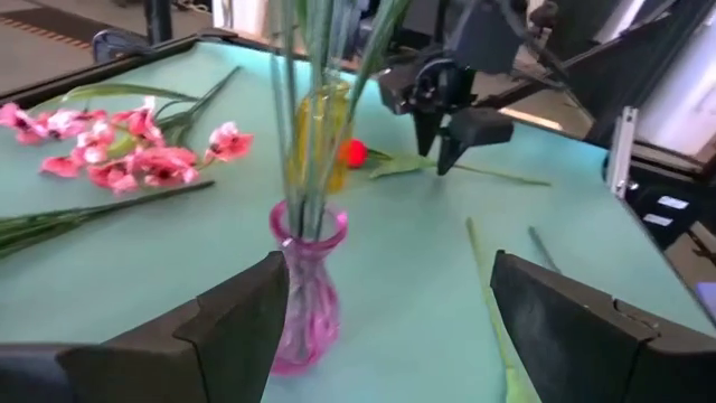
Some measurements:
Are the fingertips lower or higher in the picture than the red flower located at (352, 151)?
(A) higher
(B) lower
B
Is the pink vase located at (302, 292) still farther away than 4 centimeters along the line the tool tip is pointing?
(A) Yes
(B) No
A
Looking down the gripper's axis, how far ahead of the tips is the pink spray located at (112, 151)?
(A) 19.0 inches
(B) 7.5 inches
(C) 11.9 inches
B
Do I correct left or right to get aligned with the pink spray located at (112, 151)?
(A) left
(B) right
A
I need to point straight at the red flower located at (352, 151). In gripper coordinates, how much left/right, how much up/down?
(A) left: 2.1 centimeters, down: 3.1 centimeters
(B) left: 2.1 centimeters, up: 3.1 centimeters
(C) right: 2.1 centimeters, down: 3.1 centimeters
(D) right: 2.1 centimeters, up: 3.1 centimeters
A
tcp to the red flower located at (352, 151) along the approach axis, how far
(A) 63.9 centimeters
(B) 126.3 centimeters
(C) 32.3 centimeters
C
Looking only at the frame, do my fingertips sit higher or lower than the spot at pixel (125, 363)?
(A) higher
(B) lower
A
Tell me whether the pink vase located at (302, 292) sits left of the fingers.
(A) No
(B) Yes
B
